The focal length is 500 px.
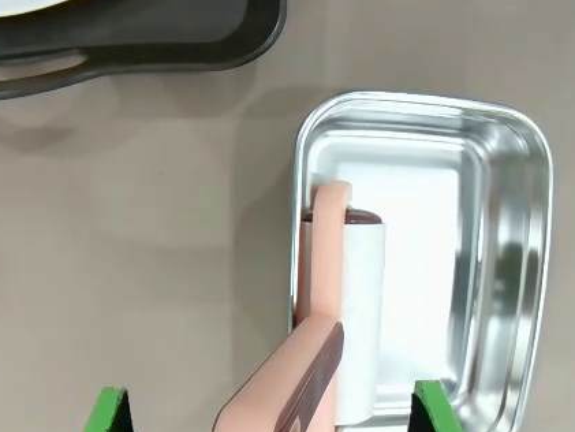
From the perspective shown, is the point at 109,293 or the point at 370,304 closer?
the point at 370,304

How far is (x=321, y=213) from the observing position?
0.211 metres

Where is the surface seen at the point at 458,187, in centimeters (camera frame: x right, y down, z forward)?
(9.7, -1.7, 27.2)

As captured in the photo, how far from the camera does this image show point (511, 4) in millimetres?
269

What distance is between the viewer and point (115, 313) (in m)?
0.261

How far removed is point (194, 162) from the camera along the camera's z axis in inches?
10.24

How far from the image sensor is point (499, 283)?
25.9 cm

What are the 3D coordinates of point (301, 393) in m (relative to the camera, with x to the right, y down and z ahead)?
(0.004, 0.052, 0.140)

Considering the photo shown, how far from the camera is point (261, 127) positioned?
0.859 ft

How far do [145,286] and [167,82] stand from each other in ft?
0.365

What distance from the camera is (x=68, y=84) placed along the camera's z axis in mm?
221

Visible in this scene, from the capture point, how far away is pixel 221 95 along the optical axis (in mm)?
259

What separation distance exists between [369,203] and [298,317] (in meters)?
0.081

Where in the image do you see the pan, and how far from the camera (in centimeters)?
(518, 171), 24.1 centimeters

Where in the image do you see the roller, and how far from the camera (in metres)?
[359,320], 0.222 metres

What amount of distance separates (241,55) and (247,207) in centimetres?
8.0

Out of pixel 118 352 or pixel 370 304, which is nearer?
pixel 370 304

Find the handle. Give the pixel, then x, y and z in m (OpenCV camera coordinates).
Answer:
(280, 423), at (-0.001, 0.054, 0.122)

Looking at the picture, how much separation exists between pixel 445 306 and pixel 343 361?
3.47 inches

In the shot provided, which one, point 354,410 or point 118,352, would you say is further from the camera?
point 118,352
